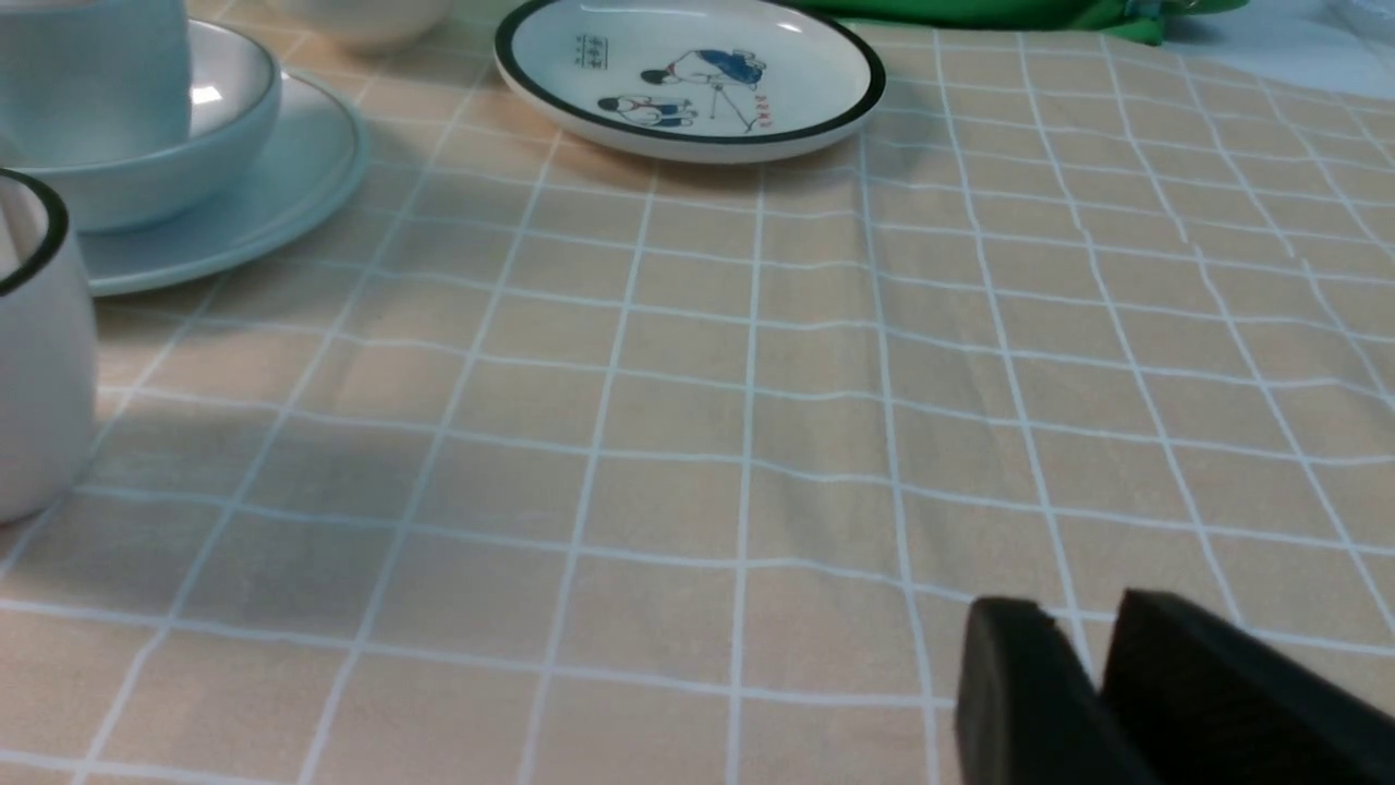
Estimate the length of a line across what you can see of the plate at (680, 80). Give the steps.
Real size: about 17.8 cm
Edge pixels: (506, 81), (885, 81)
Size in the image = 885 - 506 = 379 px
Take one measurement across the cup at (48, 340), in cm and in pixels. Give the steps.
Real size: about 8.3 cm
Edge pixels: (48, 188), (48, 503)
Size in the image = 503 - 188 = 315 px
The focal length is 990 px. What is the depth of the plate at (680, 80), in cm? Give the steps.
Distance = focal length * real size / size in the image = 990 * 17.8 / 379 = 46.5 cm
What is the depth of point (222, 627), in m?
0.251
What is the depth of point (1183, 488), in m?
0.323
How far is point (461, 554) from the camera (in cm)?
27.6
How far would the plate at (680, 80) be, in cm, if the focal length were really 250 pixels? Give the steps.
Distance = focal length * real size / size in the image = 250 * 17.8 / 379 = 11.7 cm
